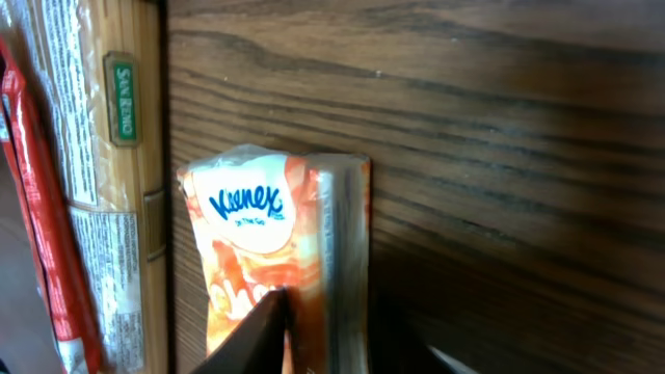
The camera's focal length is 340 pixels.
Up or down in the image to point at the package at (277, 203)?
[A] up
[B] down
[A]
How far is the package at (277, 203) displaced sideways from the gripper fingers (inches)?
Left by 0.5 in.
